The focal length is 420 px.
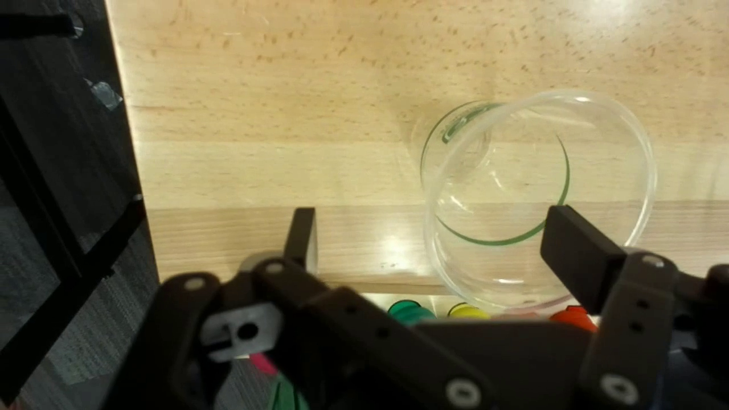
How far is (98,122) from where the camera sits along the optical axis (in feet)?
3.365

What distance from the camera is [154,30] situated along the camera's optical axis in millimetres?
228

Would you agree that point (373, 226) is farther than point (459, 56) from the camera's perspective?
Yes

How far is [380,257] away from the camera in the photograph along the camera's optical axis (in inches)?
11.29

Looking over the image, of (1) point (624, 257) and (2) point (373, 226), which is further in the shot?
(2) point (373, 226)

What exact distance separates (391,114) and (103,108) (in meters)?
1.016

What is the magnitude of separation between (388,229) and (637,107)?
0.572 feet

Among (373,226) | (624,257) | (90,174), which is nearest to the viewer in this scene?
(624,257)

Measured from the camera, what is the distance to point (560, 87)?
255mm

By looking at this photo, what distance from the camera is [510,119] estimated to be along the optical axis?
0.259 metres

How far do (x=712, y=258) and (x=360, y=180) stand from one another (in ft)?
0.875

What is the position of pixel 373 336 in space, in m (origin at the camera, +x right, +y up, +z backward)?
(0.002, -0.024, -0.078)

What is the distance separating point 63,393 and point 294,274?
5.393ft

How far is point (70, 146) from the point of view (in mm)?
1042

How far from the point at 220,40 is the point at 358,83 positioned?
80mm

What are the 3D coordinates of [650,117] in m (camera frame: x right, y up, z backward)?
(0.181, 0.057, -0.266)

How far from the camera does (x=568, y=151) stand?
0.883ft

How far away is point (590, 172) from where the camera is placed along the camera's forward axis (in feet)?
0.904

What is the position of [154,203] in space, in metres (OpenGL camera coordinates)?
(-0.134, 0.003, -0.265)

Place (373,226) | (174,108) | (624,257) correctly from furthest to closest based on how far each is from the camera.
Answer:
(373,226) → (174,108) → (624,257)

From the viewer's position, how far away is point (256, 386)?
1.384m

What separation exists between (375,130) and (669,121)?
18.9 centimetres

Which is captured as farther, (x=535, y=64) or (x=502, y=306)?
(x=502, y=306)
